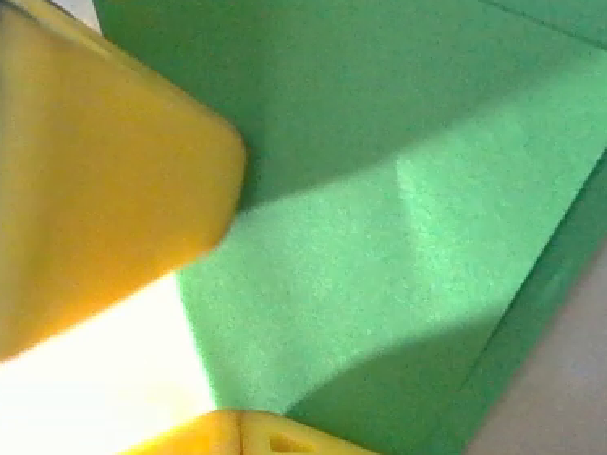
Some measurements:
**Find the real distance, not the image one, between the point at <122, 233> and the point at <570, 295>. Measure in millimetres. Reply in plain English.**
From the point at <122, 233> to the point at <570, 295> it is 49 millimeters.

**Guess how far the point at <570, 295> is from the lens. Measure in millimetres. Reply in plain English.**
Looking through the camera, the point at <570, 295> is about 72 millimeters away.

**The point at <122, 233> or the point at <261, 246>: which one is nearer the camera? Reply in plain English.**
Looking at the point at <122, 233> and the point at <261, 246>, the camera sits closer to the point at <122, 233>.

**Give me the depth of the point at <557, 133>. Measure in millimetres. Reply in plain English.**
The point at <557, 133> is at a depth of 68 millimeters.

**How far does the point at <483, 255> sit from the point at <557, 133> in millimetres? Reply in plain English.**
Measured point to point, the point at <557, 133> and the point at <483, 255> are 15 millimeters apart.

